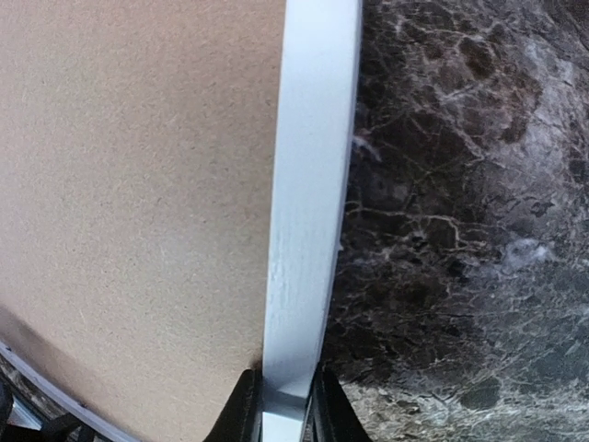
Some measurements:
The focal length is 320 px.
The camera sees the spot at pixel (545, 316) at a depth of 7.2 centimeters.
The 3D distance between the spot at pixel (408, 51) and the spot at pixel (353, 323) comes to 7.7 centimeters.
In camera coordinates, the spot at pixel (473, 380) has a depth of 8.5 centimeters.
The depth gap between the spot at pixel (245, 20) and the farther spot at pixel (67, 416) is 9.2 centimeters.
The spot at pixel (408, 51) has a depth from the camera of 6.5 centimeters.
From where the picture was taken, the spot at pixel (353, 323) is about 9.0 centimeters away.
